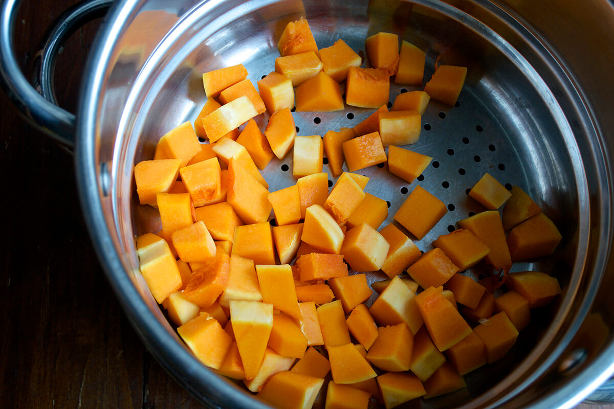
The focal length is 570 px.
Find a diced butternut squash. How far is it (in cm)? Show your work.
Position in the image: (157, 266)
Endpoints: (146, 233), (168, 295)
Apparent size = sqrt((168 - 146)^2 + (295 - 233)^2) = 66 px
True size ≈ 3.2 cm
Depth = focal length * true size / apparent size = 570 * 3.2 / 66 = 27.6 cm
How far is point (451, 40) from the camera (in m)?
0.35
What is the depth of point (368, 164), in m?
0.32
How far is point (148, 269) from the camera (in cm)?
27.2
